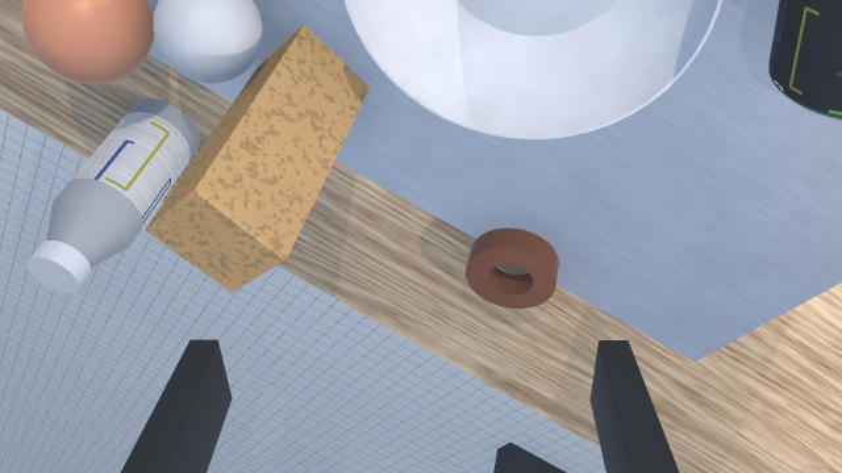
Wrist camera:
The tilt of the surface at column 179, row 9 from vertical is 40 degrees.
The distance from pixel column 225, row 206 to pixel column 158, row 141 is 16.5 cm.
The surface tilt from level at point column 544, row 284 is 0 degrees.
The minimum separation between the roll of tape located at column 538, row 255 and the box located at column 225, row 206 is 13.0 cm.
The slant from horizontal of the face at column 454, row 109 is 72 degrees.
